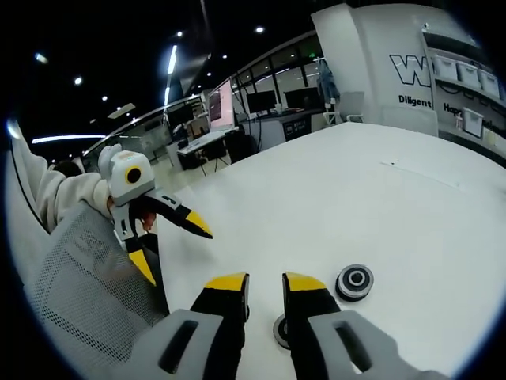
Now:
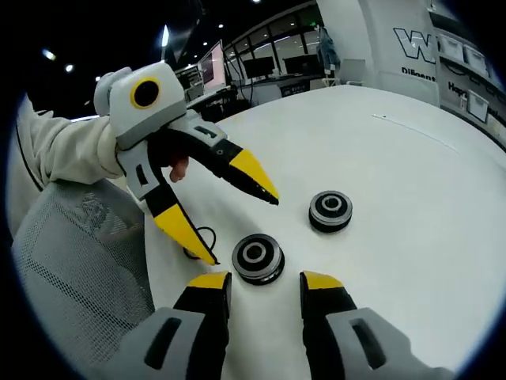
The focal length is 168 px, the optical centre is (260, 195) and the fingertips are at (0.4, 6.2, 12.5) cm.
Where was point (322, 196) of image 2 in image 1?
[348, 271]
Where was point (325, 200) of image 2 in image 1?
[351, 276]
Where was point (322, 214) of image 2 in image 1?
[348, 289]
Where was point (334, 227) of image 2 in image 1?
[357, 299]
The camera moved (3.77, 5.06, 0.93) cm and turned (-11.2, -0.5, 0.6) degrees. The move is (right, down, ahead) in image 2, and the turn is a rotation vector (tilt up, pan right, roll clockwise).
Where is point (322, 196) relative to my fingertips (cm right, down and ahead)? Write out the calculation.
Match in image 1: (348, 271)
Lens distortion: too large to triangulate
Depth by eye ≈ 15.7 cm
Right of the camera ≈ 6.0 cm
Down from the camera ≈ 0.2 cm
From the fingertips = (right, down, depth) - fingertips = (6.0, 0.2, 15.7) - (0.4, 6.2, 12.5) = (5.6, -6.0, 3.2) cm
Would the fingertips close on that exact spot? no
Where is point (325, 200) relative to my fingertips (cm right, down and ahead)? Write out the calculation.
Match in image 1: (351, 276)
Lens distortion: too large to triangulate
Depth by eye ≈ 14.9 cm
Right of the camera ≈ 6.0 cm
Down from the camera ≈ 0.5 cm
From the fingertips = (right, down, depth) - fingertips = (6.0, 0.5, 14.9) - (0.4, 6.2, 12.5) = (5.6, -5.7, 2.4) cm
Would the fingertips close on that exact spot? no
